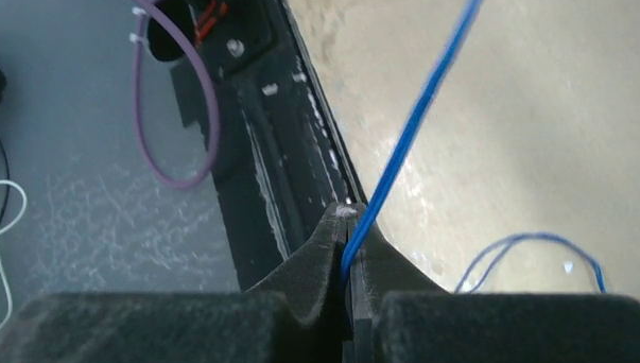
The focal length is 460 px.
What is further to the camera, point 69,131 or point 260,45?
point 69,131

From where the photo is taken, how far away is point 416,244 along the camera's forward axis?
29.6 centimetres

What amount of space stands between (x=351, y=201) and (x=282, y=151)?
0.07 m

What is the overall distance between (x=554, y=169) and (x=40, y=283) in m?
0.51

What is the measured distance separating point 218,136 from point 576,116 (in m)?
0.27

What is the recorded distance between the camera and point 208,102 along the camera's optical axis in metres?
0.40

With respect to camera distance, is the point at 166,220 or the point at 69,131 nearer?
the point at 166,220

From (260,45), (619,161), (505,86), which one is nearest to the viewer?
(619,161)

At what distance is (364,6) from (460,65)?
93mm

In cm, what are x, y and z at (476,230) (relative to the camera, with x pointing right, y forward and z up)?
(9.5, 27.6, -3.0)

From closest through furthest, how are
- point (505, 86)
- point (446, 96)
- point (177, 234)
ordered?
point (505, 86) → point (446, 96) → point (177, 234)

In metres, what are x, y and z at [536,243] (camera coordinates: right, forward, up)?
(0.124, 0.256, -0.036)

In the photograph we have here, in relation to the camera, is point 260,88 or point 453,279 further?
point 260,88

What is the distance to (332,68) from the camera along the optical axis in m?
0.35

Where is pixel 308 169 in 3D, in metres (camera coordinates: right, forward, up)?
(-0.008, 0.344, 0.009)

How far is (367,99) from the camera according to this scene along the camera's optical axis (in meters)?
0.33

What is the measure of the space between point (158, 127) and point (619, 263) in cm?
38.1

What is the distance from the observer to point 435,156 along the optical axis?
29.6cm

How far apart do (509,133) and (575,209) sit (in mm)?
58

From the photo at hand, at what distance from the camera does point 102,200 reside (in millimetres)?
468

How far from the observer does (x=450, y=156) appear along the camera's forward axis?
0.953ft

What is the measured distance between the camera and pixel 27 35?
1.975 feet

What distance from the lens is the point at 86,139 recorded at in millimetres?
496
